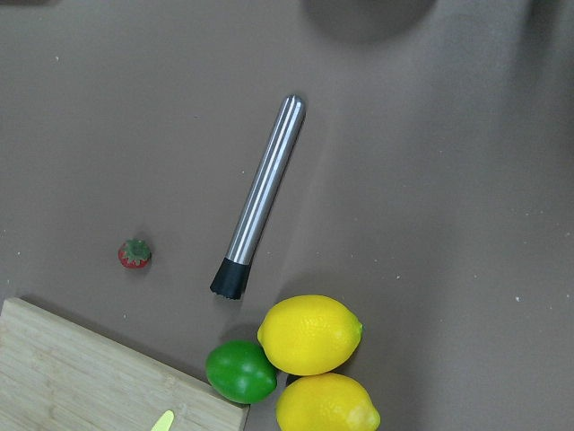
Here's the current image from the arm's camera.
Camera-to-strawberry at (134, 254) range? 43.5 cm.
distance camera the steel muddler at (260, 197) 40.2 cm.
How far from the camera would you say pixel (70, 390) is? 45.9 cm.
How far is the strawberry at (134, 254) to the steel muddler at (260, 197)? 15.1 cm.
Could you tell me how far apart pixel (506, 401) and the lime at (240, 371) really are? 22.4 cm.
Could you estimate how far pixel (311, 240) is from the camera? 40.2 cm.
Tell me how far into the scene the lime at (240, 371) sits, measured from the camera. 36.7 cm.
